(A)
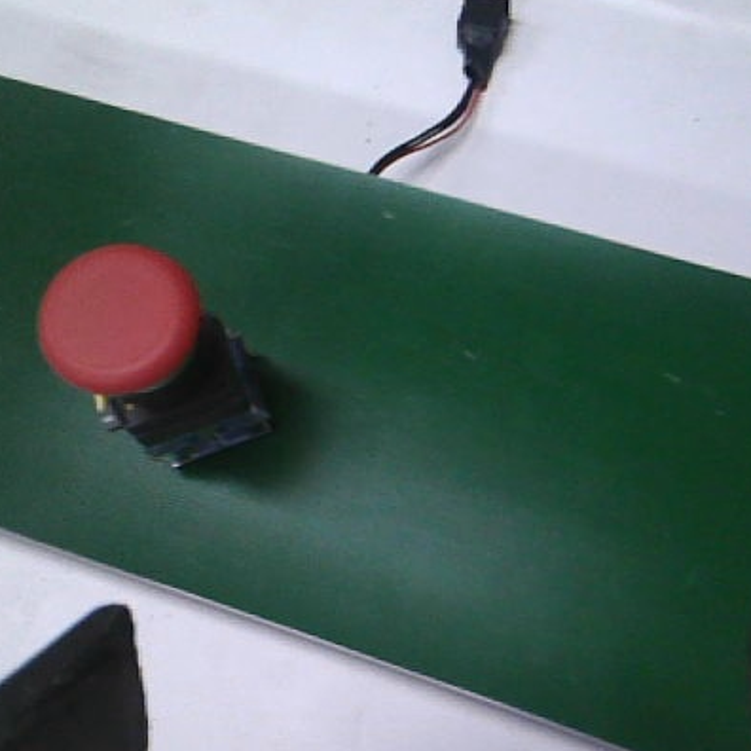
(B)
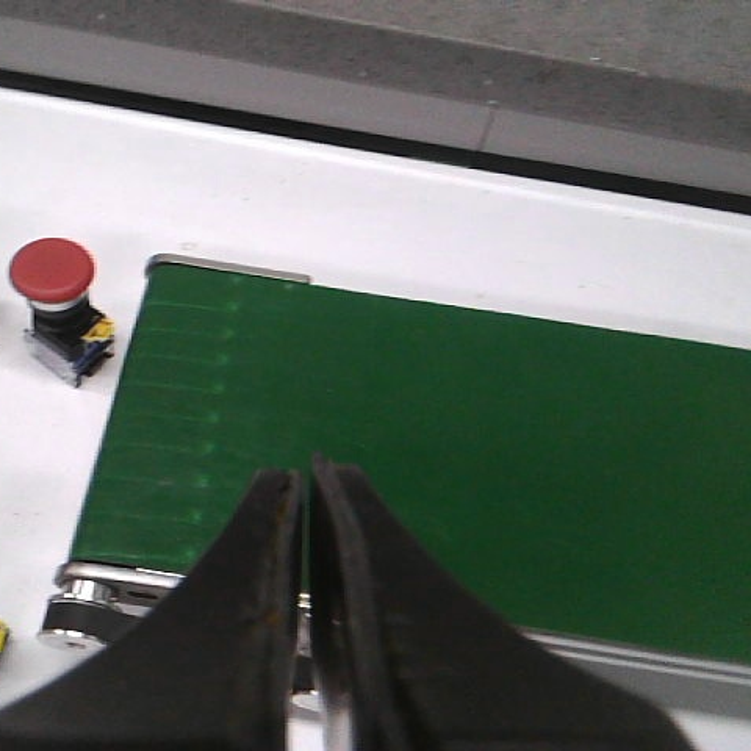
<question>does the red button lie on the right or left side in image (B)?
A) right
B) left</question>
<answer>B</answer>
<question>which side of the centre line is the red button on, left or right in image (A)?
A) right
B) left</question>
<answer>B</answer>
